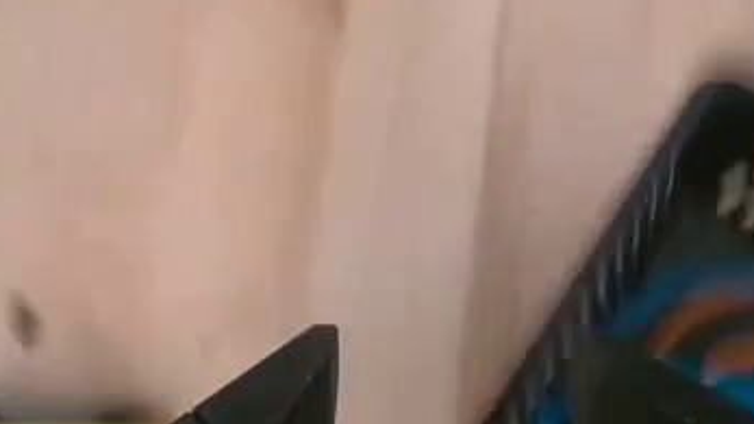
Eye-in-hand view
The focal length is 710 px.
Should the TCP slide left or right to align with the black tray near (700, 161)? right
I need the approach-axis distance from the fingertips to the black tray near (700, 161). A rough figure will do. 9 centimeters
